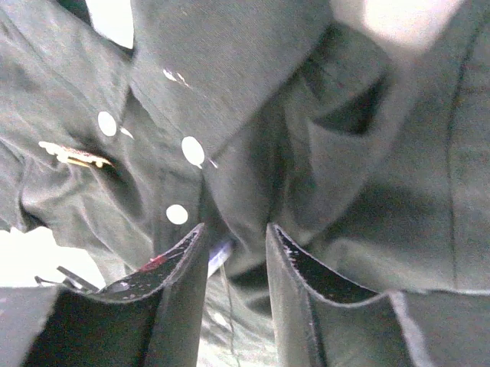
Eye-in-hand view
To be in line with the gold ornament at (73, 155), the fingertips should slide 117 millimeters left.
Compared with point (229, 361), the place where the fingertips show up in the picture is higher.
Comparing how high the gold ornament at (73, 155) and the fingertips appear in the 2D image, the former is higher.
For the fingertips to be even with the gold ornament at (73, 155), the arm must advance 71 millimeters.
